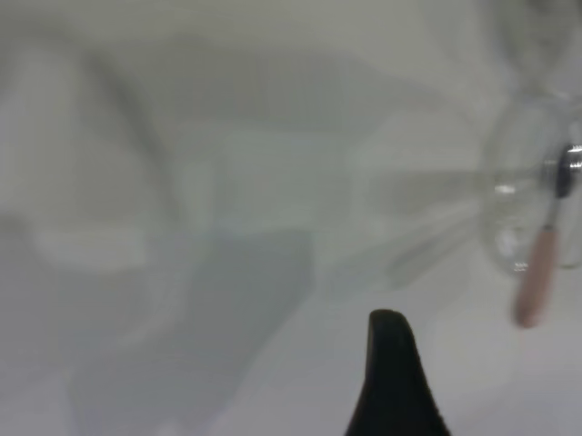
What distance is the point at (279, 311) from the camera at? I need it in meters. It's about 0.182 meters away.
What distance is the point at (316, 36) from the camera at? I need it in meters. It's about 0.179 meters away.
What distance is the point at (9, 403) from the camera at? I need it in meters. It's about 0.131 meters away.
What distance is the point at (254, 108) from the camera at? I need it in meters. It's about 0.167 meters away.
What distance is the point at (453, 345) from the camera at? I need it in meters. It's about 0.250 meters away.
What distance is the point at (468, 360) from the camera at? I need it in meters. It's about 0.260 meters away.
